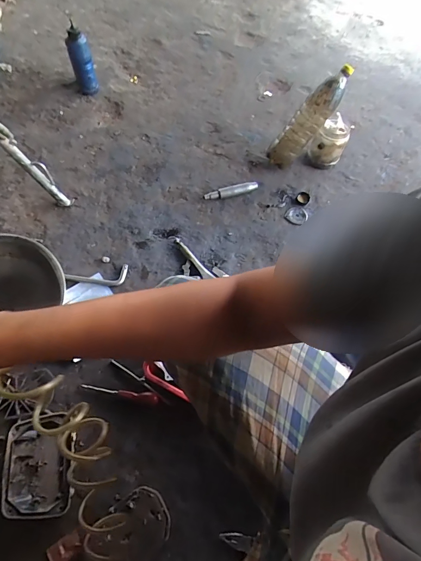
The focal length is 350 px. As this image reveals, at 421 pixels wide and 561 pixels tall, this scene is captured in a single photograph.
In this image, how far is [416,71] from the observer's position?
1435mm

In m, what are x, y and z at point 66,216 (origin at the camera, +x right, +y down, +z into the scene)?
(-0.426, -0.191, 1.034)

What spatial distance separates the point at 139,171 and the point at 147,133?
7.01 inches

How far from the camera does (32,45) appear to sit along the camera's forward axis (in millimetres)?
1432

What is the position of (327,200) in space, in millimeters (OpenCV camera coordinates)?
(368, -250, 1096)

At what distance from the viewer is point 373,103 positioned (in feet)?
4.37

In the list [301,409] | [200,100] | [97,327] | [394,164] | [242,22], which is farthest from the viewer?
[242,22]

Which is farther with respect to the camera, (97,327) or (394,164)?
(394,164)

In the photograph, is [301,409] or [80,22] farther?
[80,22]

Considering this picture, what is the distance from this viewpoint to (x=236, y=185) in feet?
3.55

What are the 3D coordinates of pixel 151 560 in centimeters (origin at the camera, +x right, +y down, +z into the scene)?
(-11.3, 53.6, 66.8)

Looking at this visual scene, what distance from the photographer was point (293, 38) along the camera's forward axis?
60.41 inches

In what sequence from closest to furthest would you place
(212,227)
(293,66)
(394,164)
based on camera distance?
1. (212,227)
2. (394,164)
3. (293,66)

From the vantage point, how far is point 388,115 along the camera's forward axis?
4.289 feet

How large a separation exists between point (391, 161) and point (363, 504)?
1.20 m

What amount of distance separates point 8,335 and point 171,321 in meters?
0.16

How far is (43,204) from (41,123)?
1.274 feet

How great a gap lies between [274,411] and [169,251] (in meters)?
0.63

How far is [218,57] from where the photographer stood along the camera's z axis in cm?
145.3

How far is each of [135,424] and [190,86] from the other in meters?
1.23

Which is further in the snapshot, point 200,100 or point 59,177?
point 200,100

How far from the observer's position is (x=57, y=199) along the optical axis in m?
1.03

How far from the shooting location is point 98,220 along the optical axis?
1.03m
